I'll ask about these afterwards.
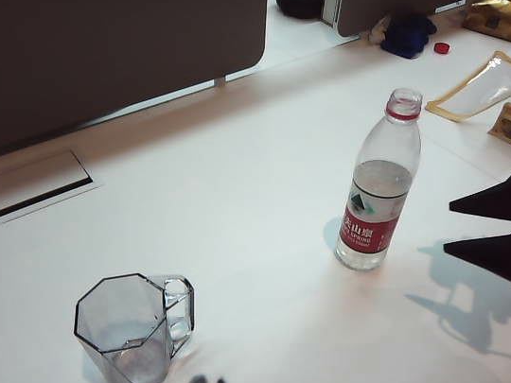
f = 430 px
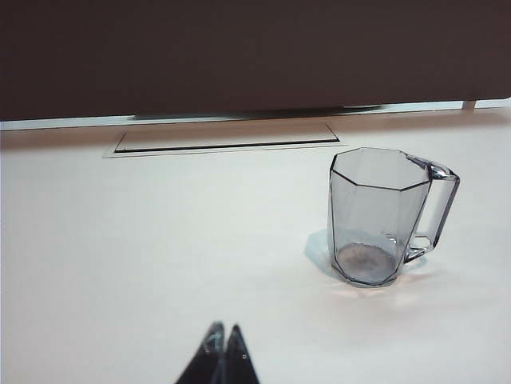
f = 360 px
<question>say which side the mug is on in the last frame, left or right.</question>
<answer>Right.</answer>
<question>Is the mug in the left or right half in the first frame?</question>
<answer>Left.</answer>
